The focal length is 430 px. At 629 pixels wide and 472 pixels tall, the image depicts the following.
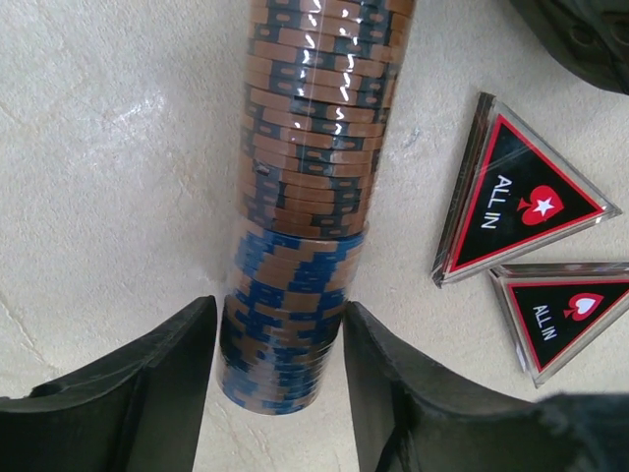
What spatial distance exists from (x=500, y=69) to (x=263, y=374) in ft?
0.396

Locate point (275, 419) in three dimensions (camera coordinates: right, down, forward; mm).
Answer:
(-18, 87, 199)

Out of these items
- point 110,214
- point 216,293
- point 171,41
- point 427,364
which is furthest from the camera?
point 216,293

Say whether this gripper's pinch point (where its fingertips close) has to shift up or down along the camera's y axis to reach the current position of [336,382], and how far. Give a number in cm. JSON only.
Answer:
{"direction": "down", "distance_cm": 4.1}

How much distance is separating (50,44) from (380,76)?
94 mm

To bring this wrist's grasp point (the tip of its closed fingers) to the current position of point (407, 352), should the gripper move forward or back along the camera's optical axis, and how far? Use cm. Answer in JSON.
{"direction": "back", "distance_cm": 5.1}

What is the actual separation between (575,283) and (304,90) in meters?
0.140

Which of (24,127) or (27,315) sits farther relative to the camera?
(27,315)

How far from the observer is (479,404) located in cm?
6.3

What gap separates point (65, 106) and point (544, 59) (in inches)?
5.83

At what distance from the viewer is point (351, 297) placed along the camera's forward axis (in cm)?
16.9

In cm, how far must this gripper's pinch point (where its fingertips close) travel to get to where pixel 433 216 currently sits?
6.5

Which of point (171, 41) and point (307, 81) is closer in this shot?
point (307, 81)

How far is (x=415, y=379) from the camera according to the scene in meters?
0.080

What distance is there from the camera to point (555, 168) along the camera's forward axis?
5.72 inches

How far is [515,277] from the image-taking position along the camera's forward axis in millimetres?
163

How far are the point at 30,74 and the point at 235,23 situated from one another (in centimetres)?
6.1

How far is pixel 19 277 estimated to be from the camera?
14.9 centimetres

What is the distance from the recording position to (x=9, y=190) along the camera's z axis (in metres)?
0.134

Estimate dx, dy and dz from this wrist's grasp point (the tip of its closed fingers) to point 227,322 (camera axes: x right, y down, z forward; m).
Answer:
(-0.015, 0.002, -0.014)

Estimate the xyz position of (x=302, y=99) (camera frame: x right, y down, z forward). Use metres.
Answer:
(-0.003, -0.030, 0.095)

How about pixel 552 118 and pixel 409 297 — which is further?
pixel 409 297

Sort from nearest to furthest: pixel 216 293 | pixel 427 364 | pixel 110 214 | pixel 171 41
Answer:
pixel 427 364, pixel 171 41, pixel 110 214, pixel 216 293

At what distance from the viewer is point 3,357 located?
0.542 feet

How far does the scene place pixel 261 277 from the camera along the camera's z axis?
11.8 cm

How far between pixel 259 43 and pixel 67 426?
0.082 metres

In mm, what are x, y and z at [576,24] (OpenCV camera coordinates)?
(61, -50, 101)
